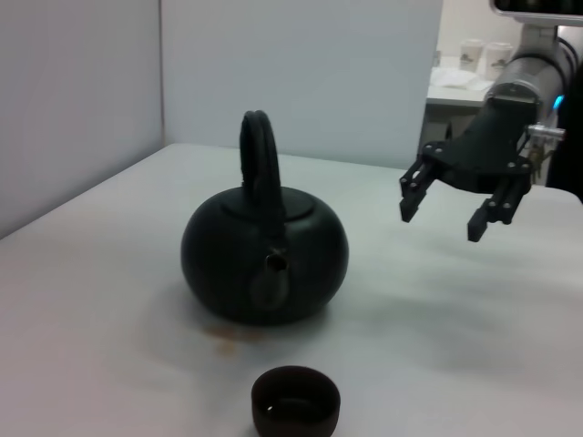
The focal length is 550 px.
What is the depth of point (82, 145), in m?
0.663
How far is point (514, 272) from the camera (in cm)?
53.1
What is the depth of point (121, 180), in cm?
70.9
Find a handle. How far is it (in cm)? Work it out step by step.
Location: (260, 167)
Endpoints: (251, 111), (268, 236)
Apparent span = √((268 - 251)² + (236 - 111)²) = 126 px
Real span ≈ 8.9 cm
Distance = focal length × real span / apparent span = 550 × 8.9 / 126 = 38.8 cm
